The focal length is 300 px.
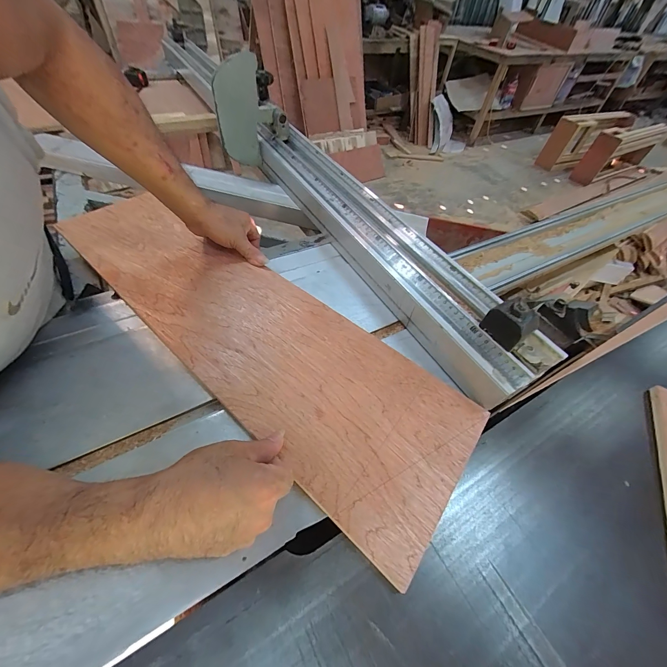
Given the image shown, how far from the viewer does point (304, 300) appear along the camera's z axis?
437 mm

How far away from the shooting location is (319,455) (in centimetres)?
30.6

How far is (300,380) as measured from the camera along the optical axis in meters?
0.36

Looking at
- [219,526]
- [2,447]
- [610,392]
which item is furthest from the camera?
[610,392]

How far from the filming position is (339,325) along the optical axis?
0.42m

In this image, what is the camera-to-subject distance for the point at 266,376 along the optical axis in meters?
0.36

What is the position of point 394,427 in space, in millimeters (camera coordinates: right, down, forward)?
(68, 104, 331)

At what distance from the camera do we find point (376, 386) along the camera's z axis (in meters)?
0.36

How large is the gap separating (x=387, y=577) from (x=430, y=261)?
0.38 meters

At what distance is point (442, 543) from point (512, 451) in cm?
13.5

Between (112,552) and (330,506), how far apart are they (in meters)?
0.17

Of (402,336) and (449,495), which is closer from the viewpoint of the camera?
(449,495)

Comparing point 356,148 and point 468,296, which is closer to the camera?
point 468,296

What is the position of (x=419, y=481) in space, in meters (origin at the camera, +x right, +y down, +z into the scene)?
(0.087, 0.148, 0.299)

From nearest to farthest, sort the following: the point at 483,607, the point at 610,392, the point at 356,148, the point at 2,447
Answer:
the point at 483,607
the point at 2,447
the point at 610,392
the point at 356,148

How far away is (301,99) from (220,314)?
8.011 feet

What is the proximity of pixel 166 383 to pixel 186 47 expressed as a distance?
1.31 meters

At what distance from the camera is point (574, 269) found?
0.94m

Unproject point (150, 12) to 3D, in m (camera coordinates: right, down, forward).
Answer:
(-1.015, -1.779, 1.655)

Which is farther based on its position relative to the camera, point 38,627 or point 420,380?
point 420,380

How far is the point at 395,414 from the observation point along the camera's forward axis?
34.1 cm

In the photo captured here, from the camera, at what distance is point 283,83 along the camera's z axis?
2184 mm

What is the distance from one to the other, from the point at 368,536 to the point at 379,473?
0.181 ft
